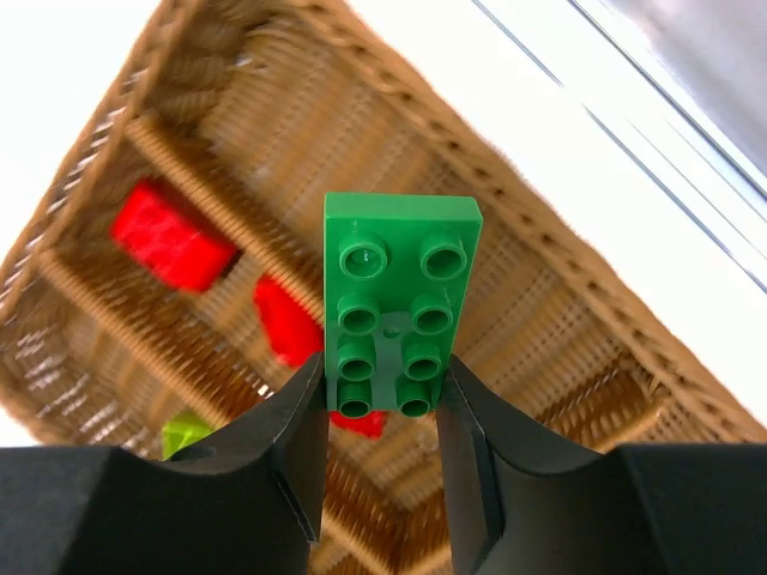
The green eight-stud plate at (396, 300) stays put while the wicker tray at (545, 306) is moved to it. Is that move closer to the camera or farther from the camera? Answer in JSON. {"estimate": "closer"}
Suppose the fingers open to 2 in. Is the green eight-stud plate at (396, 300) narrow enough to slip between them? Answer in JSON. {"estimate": true}
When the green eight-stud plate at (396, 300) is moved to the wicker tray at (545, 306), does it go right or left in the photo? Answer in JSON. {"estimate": "right"}
